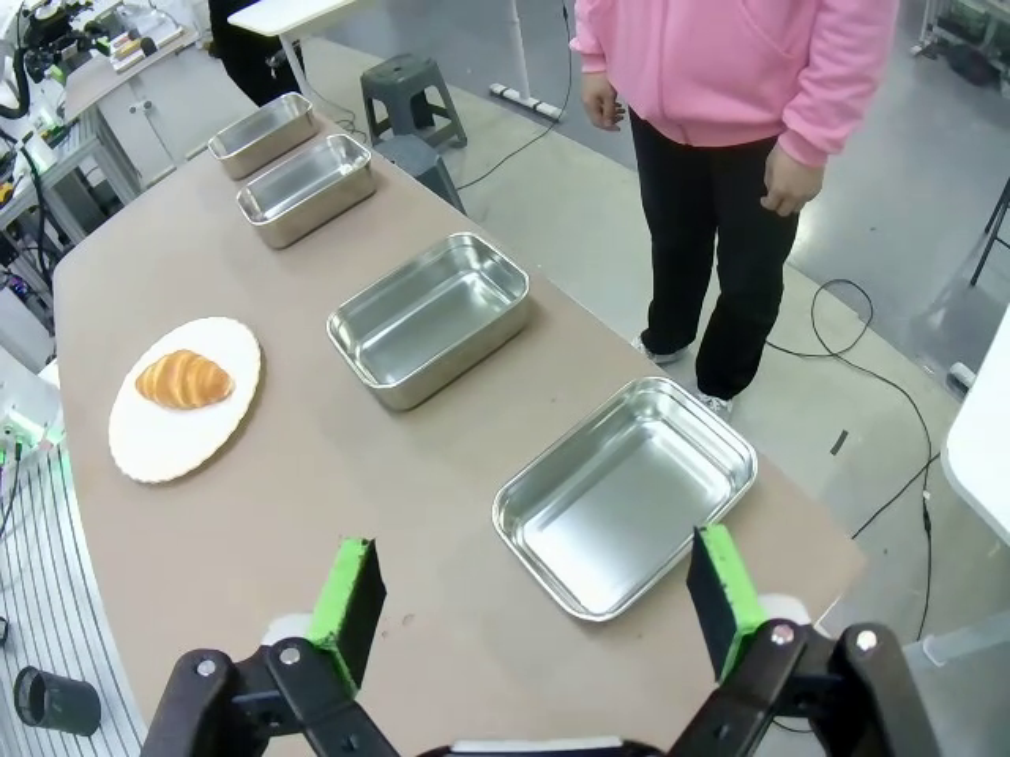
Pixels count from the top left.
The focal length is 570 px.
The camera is 439 mm above the table.
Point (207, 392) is 23 mm above the table.
